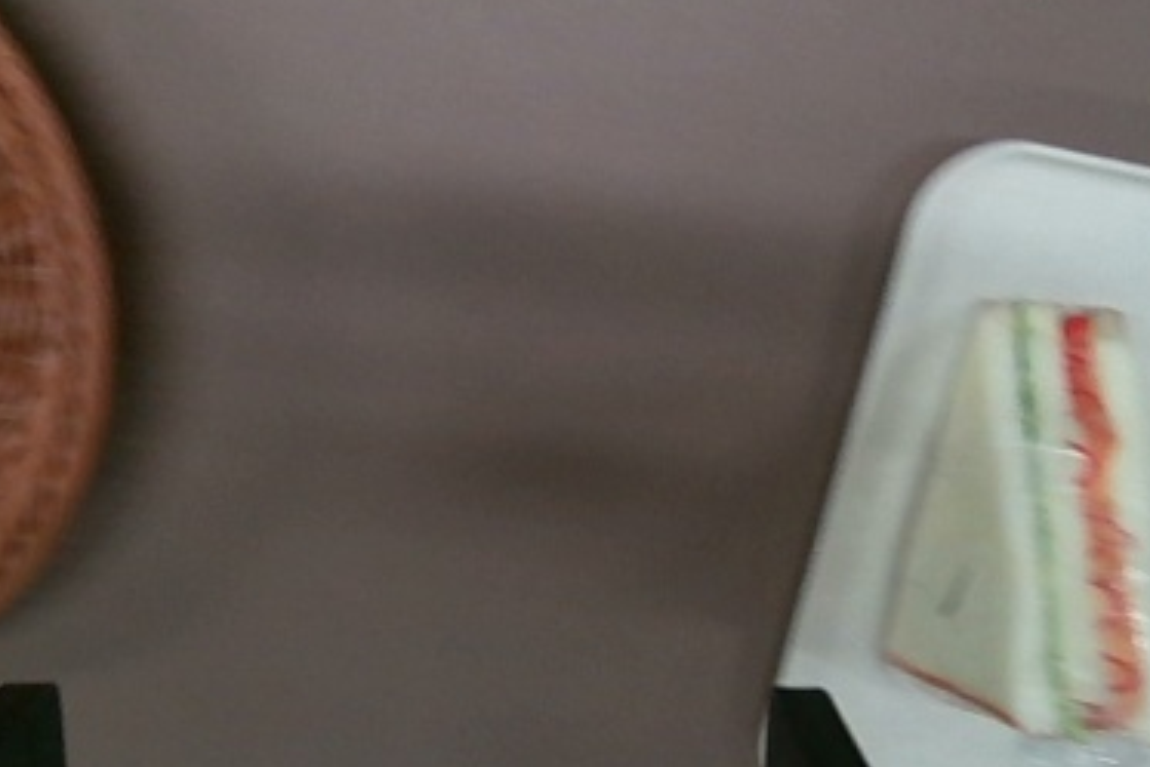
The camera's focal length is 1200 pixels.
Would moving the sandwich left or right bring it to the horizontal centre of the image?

left

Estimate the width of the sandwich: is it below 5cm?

no

